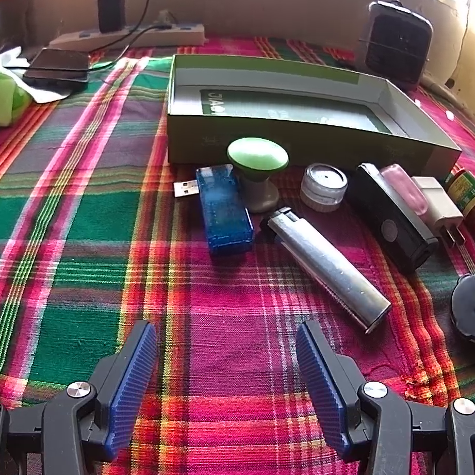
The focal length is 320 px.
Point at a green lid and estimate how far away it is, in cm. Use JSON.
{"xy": [257, 157], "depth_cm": 16.4}
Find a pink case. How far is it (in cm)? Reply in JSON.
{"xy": [395, 175], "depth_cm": 18.3}
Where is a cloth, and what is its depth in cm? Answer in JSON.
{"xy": [17, 255], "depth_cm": 14.7}
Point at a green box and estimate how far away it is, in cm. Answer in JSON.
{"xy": [338, 117], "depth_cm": 27.6}
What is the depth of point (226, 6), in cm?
47.7
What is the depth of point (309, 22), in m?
0.495
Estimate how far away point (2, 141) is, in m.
0.220
